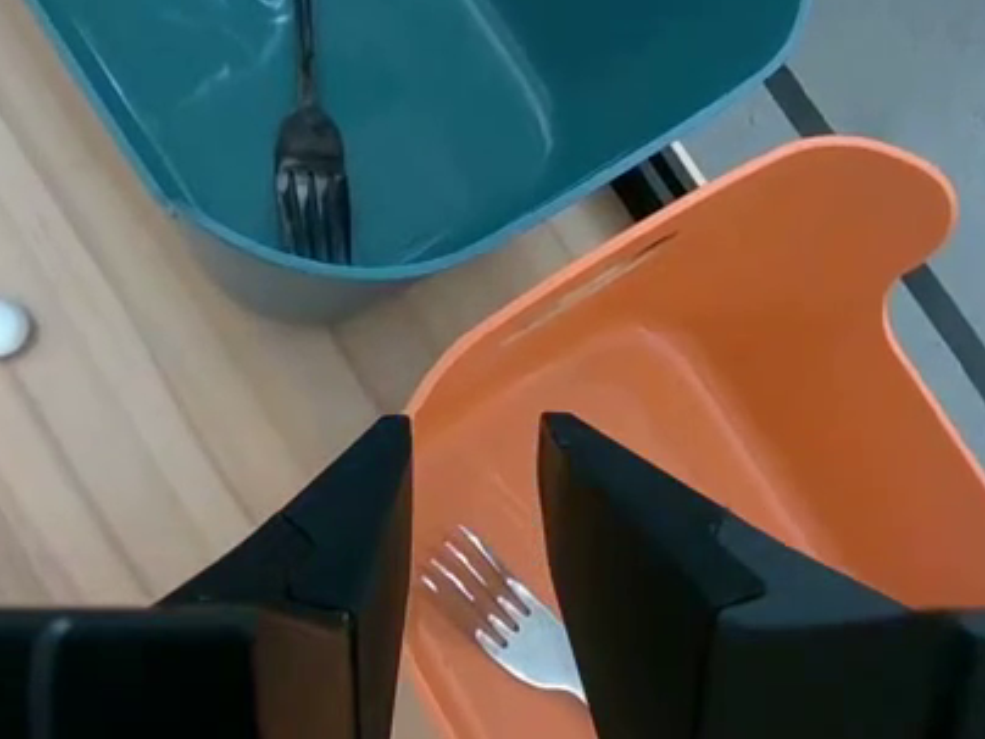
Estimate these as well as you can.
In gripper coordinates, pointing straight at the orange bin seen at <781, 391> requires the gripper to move down.
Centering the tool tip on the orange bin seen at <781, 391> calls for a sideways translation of 12.1 centimeters to the right.
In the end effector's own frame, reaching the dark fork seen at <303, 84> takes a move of 5.0 centimeters to the left, 3.0 centimeters up and 20.6 centimeters forward.
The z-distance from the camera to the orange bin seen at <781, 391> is 27.7 centimeters.
